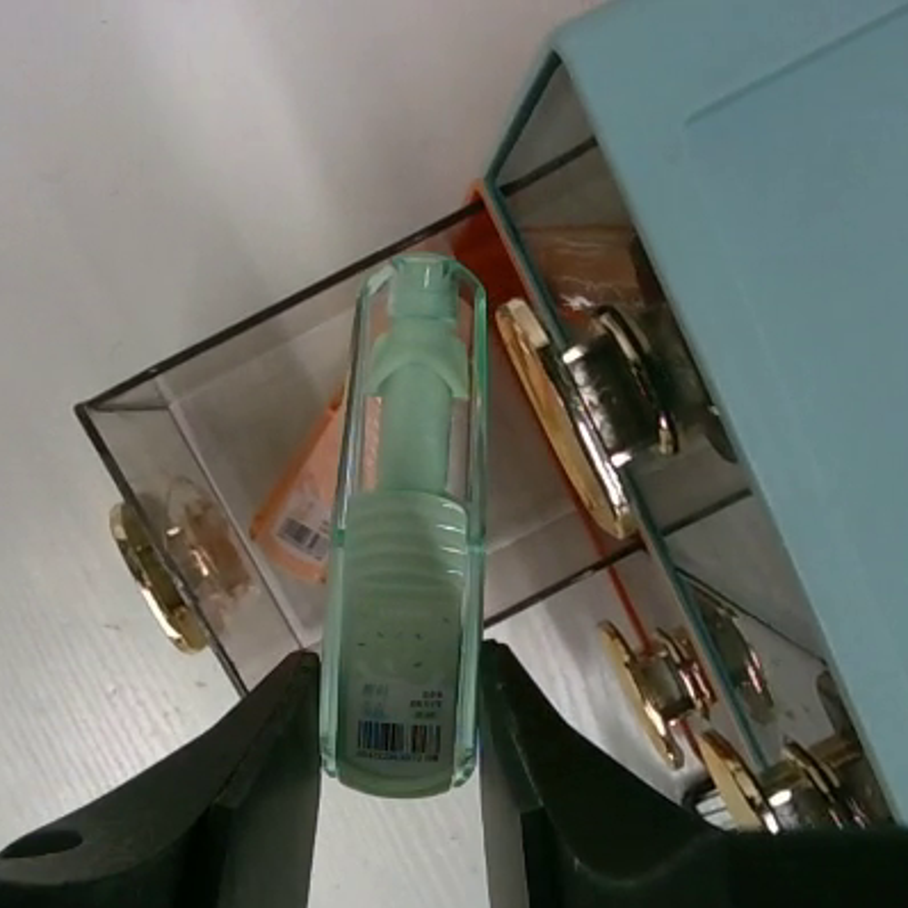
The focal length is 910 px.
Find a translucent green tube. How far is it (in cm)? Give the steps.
Pixel: (407, 566)
Edges: (394, 795), (426, 253)
Apparent span = sqrt((426 - 394)**2 + (795 - 253)**2) = 543 px
True span ~ 8.5 cm
Distance = focal length * true span / apparent span = 910 * 8.5 / 543 = 14.2 cm
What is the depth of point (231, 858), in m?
0.074
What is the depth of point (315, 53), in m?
0.228
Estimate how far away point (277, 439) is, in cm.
24.5
